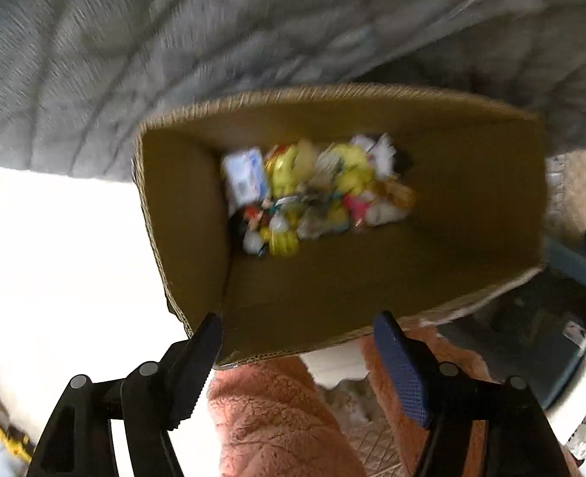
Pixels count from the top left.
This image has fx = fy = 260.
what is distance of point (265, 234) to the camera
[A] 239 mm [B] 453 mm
B
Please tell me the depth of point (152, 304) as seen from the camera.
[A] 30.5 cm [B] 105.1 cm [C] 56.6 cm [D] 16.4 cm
C
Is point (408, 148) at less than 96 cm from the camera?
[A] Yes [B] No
A
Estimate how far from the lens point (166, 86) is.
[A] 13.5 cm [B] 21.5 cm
A
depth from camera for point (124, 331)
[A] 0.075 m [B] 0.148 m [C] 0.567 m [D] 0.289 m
C
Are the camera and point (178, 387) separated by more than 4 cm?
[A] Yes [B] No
A
